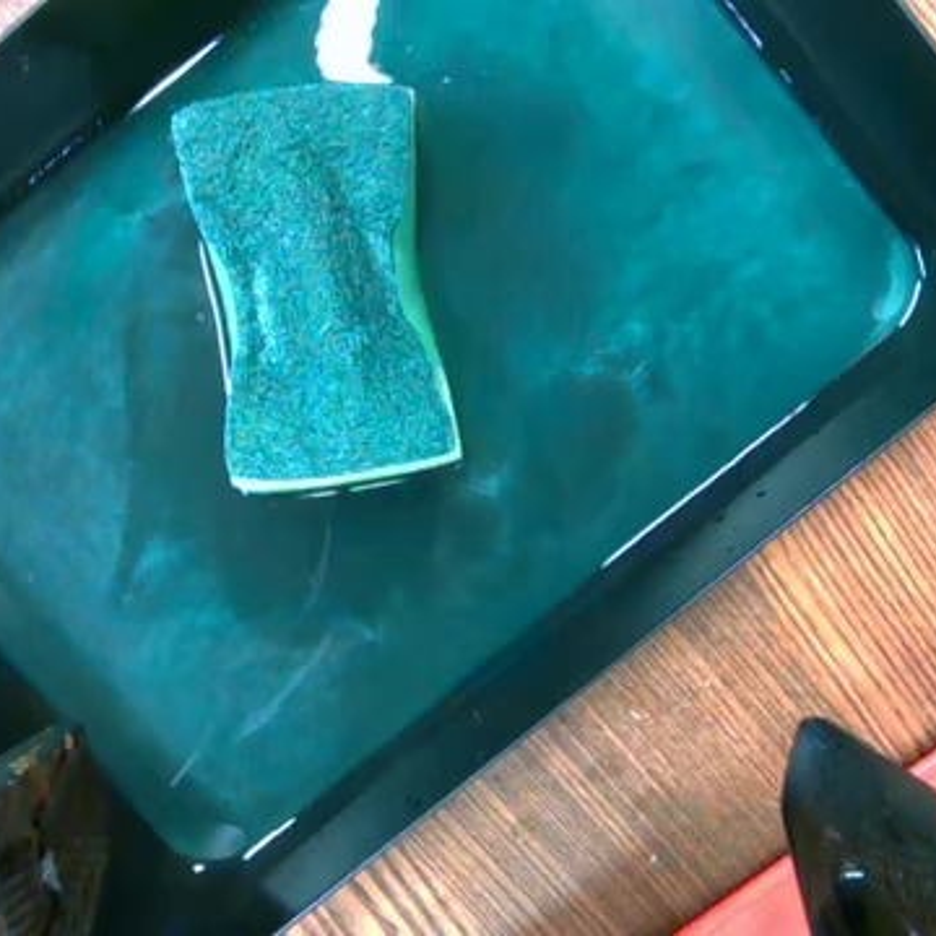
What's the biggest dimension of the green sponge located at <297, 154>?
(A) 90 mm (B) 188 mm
A
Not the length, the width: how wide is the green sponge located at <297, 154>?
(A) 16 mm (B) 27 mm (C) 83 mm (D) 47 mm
D
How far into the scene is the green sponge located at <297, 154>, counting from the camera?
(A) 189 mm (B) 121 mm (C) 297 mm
A
